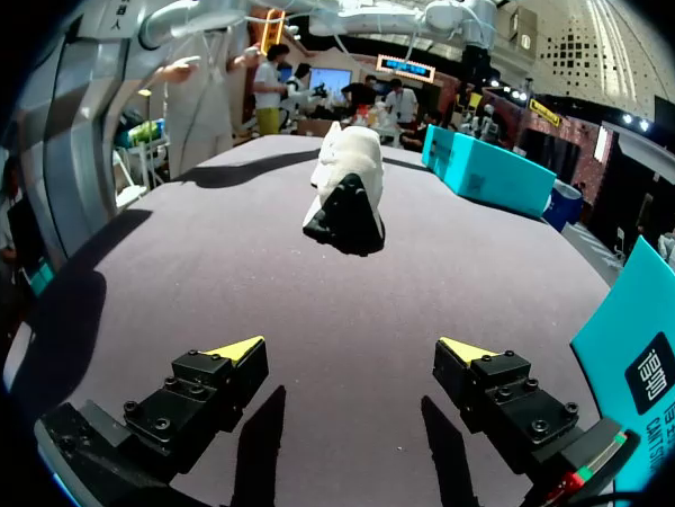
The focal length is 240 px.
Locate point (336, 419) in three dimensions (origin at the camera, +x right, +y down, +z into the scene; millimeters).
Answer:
(-2, 94, 111)

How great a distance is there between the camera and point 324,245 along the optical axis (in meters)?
0.257

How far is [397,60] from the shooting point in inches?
181.15

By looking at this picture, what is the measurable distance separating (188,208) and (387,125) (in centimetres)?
280.5

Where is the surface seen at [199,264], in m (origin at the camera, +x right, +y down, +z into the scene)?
(-0.137, 0.010, 0.207)

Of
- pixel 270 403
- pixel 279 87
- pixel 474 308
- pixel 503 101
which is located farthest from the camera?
pixel 503 101

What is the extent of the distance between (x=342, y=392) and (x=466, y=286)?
170mm

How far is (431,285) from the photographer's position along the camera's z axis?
218mm

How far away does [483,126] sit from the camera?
3439 millimetres

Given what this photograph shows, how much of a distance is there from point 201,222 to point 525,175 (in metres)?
0.674

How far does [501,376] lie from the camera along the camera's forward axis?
0.196 feet

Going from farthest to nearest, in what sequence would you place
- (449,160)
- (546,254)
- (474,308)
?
(449,160) → (546,254) → (474,308)

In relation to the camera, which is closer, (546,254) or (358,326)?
(358,326)

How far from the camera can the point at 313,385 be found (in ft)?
0.422

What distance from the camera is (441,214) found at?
376mm

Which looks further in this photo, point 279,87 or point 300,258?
point 279,87

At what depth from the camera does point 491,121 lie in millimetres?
3307

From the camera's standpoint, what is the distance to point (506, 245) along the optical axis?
316mm

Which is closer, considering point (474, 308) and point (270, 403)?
point (270, 403)

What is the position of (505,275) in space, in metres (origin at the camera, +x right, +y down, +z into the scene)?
(0.211, 0.027, 0.244)

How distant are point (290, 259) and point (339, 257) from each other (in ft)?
0.161

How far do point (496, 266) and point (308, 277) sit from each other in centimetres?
23.7

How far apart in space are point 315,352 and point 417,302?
10.1 centimetres
